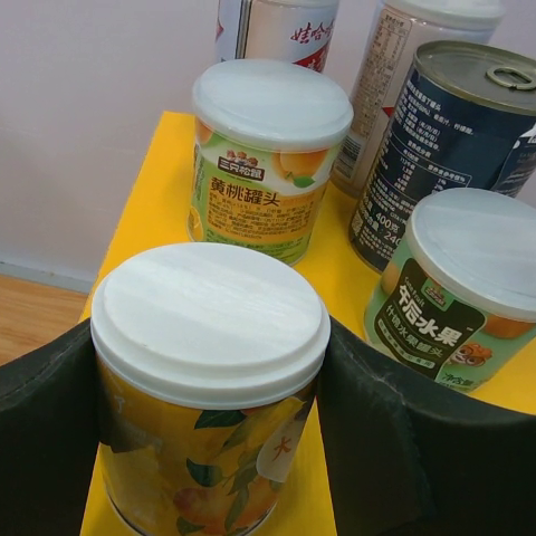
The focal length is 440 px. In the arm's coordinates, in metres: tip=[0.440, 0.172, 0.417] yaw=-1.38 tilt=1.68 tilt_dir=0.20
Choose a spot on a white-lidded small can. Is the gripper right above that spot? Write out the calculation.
White-lidded small can: at (286, 30)
Spot straight below the gripper: (213, 322)
Offset right in the image ≈ 0.029 m
Offset up in the image ≈ 0.148 m
Image right, in the arm's axes = (cos(yaw), sin(yaw)) = (cos(-1.38), sin(-1.38)) = (0.190, -0.982)
Image up, in the arm's axes = (-sin(yaw), cos(yaw)) = (0.982, 0.190)
Move = offset right × image right + offset up × image up = 0.029 × (0.190, -0.982) + 0.148 × (0.982, 0.190) = (0.151, 0.000) m
Goal = tip + move = (0.440, 0.172) + (0.151, 0.000) = (0.591, 0.172) m
Length of the move = √(0.151² + 0.000²) = 0.151 m
Lined up (within 0.02 m)? 0.151 ≥ 0.02, so no
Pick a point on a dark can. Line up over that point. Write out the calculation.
Dark can: at (482, 111)
Spot straight below the gripper: (213, 322)
Offset right in the image ≈ 0.102 m
Offset up in the image ≈ 0.072 m
Image right, in the arm's axes = (cos(yaw), sin(yaw)) = (cos(-1.38), sin(-1.38)) = (0.190, -0.982)
Image up, in the arm's axes = (-sin(yaw), cos(yaw)) = (0.982, 0.190)
Move = offset right × image right + offset up × image up = 0.102 × (0.190, -0.982) + 0.072 × (0.982, 0.190) = (0.090, -0.086) m
Goal = tip + move = (0.440, 0.172) + (0.090, -0.086) = (0.530, 0.086) m
Length of the move = √(0.090² + (-0.086)²) = 0.124 m
Lined up to begin with (within 0.02 m)? 0.124 ≥ 0.02, so no
